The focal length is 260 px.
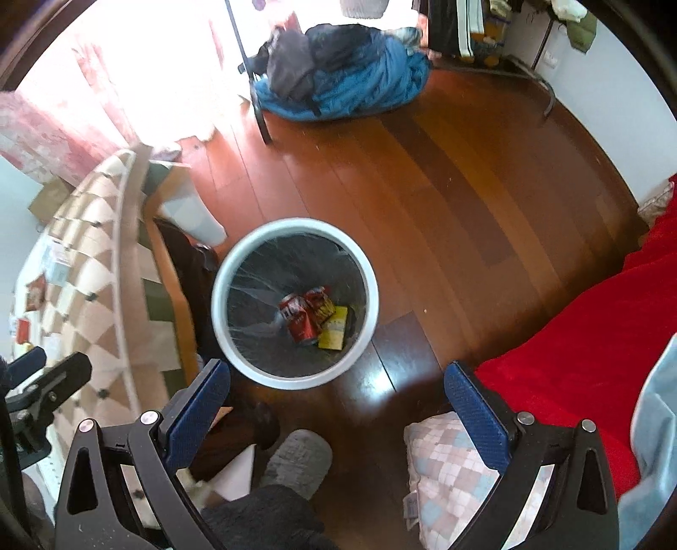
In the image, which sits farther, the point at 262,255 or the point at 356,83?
the point at 356,83

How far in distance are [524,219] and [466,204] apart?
212 mm

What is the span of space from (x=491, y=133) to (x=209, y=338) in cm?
116.6

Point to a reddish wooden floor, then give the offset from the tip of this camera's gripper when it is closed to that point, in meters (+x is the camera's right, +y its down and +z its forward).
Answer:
(423, 178), offset (0.265, -0.367, 0.571)

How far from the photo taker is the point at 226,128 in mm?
850

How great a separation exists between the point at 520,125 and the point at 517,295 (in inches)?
30.56

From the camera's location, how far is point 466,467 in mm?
206

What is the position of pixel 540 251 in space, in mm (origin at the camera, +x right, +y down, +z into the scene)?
(632, -117, 613)

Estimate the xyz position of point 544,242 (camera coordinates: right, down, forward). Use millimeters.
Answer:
(658, -146, 617)

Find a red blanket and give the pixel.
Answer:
(593, 347)

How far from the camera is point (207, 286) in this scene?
0.680 metres

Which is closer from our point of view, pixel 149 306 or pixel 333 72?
pixel 149 306

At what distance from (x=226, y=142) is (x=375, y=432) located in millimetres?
1074

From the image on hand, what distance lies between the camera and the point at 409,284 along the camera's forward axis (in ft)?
2.079

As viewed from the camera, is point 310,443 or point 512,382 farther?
point 310,443

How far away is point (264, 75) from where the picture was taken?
25.12 inches

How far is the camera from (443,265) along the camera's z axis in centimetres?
63.6

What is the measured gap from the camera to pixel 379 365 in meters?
0.596

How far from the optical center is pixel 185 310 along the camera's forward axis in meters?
0.407
